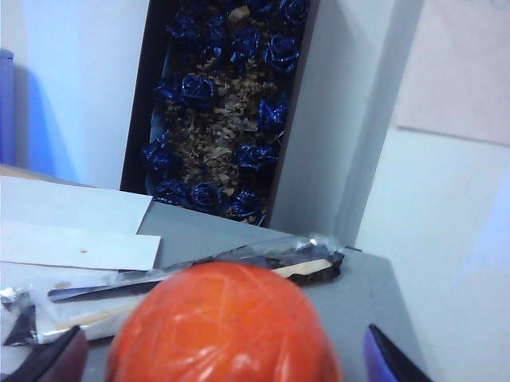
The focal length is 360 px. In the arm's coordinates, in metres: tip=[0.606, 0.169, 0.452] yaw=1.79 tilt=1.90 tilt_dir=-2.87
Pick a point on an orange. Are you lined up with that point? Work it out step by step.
Orange: at (224, 322)
Where the gripper would land if lowered straight down: (224, 335)
Offset right in the image ≈ 0.000 m
Offset up in the image ≈ 0.004 m
Image right, in the arm's axes = (cos(yaw), sin(yaw)) = (cos(1.79), sin(1.79)) = (-0.217, 0.976)
Image up, in the arm's axes = (-sin(yaw), cos(yaw)) = (-0.976, -0.217)
Move = offset right × image right + offset up × image up = 0.000 × (-0.217, 0.976) + 0.004 × (-0.976, -0.217) = (-0.004, -0.001) m
Goal = tip + move = (0.606, 0.169) + (-0.004, -0.001) = (0.602, 0.168) m
Length of the move = √((-0.004)² + (-0.001)²) = 0.004 m
Lined up (within 0.02 m)? 0.004 < 0.02, so yes
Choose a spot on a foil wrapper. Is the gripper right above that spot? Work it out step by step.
Foil wrapper: at (273, 259)
Where the gripper would land if lowered straight down: (224, 335)
Offset right in the image ≈ 0.024 m
Offset up in the image ≈ 0.153 m
Image right, in the arm's axes = (cos(yaw), sin(yaw)) = (cos(1.79), sin(1.79)) = (-0.217, 0.976)
Image up, in the arm's axes = (-sin(yaw), cos(yaw)) = (-0.976, -0.217)
Move = offset right × image right + offset up × image up = 0.024 × (-0.217, 0.976) + 0.153 × (-0.976, -0.217) = (-0.155, -0.010) m
Goal = tip + move = (0.606, 0.169) + (-0.155, -0.010) = (0.451, 0.159) m
Length of the move = √((-0.155)² + (-0.010)²) = 0.155 m
Lined up (within 0.02 m)? 0.155 ≥ 0.02, so no
